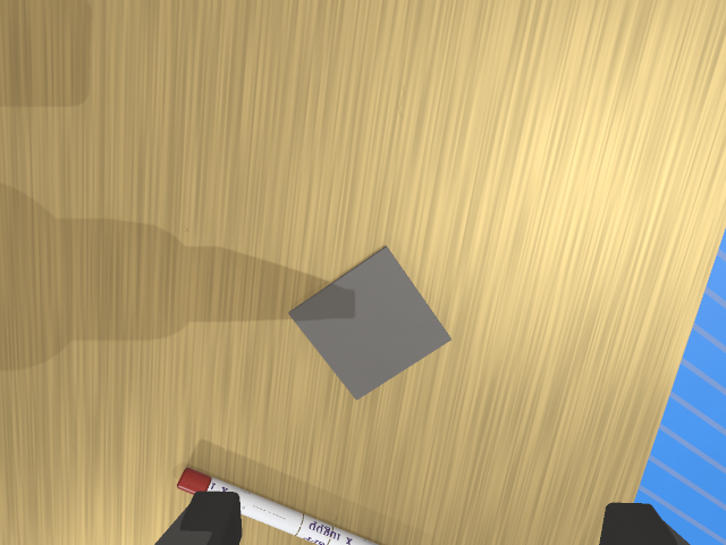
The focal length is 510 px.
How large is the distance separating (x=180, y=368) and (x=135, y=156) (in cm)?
8.6

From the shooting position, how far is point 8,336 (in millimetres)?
206

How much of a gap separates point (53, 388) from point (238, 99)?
0.463ft

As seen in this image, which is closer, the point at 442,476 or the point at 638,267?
the point at 638,267

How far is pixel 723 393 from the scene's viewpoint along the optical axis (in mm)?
222

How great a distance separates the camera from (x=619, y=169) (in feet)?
0.638

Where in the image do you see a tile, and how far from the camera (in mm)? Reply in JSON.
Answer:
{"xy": [370, 324], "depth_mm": 206}

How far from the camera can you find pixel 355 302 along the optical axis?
0.204m

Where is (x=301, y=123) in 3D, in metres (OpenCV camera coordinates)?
(-0.023, -0.054, 0.187)

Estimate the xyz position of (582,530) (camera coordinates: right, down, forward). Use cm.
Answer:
(10.2, 12.0, 23.9)

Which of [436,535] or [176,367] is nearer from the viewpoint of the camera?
[176,367]

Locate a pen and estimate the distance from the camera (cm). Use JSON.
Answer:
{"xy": [271, 512], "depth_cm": 22.3}

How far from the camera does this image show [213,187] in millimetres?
192

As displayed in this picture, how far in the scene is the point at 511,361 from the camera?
0.705ft

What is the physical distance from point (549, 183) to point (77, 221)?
0.180m

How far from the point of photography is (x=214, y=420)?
0.219m

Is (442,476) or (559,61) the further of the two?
(442,476)

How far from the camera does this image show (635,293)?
0.208 m

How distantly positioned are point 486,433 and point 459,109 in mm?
136
